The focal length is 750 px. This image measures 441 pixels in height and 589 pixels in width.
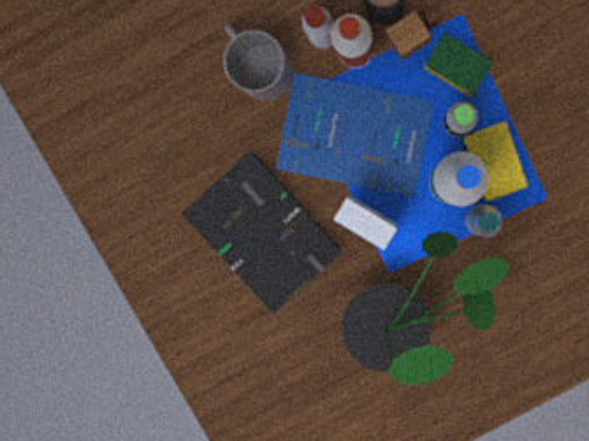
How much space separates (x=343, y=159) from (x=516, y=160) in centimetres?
28.0

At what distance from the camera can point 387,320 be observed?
1.12m

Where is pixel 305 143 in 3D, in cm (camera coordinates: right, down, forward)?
(1.9, -12.6, 123.6)

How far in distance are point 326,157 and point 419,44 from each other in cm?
23.2

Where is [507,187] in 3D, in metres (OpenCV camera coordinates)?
(0.342, -0.056, 1.177)

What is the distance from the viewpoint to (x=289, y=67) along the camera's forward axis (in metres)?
1.21

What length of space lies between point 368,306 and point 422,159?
273 millimetres

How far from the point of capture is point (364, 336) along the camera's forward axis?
1.12 meters

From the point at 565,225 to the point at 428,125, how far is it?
282mm

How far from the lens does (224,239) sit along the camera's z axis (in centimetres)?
124.2

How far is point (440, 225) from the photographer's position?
1221 mm

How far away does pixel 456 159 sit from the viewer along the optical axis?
1011mm

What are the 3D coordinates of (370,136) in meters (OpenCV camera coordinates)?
(0.124, -0.138, 1.221)

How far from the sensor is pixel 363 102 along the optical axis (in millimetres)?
1221

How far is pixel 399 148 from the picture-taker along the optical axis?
1.22 m

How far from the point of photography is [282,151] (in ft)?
4.07
